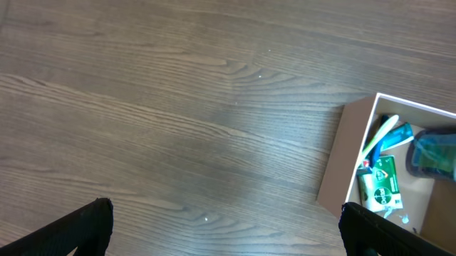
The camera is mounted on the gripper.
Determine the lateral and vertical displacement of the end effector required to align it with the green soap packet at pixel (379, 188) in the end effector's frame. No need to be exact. Right: 25 centimeters / down: 18 centimeters.
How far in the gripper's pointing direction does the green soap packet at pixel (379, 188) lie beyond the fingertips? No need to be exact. 23 centimeters.
